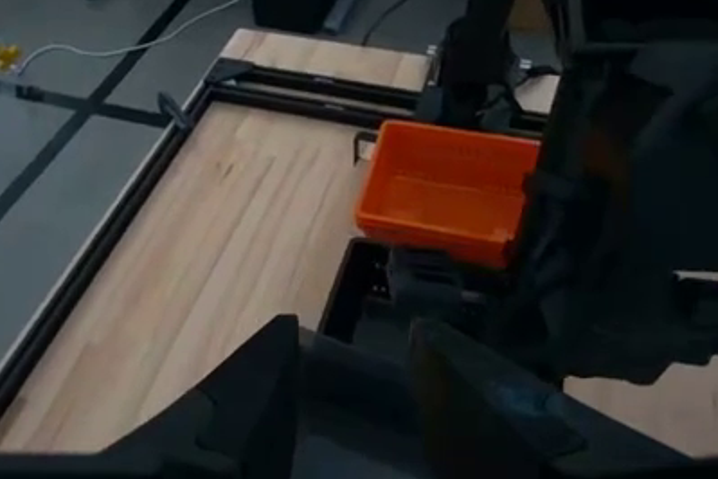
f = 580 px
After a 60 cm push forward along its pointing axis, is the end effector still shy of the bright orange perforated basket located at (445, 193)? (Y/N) N
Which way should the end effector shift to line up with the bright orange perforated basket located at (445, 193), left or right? Right
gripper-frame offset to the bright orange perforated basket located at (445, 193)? 10.9 cm to the right, then 7.8 cm down, then 40.9 cm forward
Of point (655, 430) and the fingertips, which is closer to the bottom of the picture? Point (655, 430)
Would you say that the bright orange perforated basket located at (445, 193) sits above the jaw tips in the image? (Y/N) Y
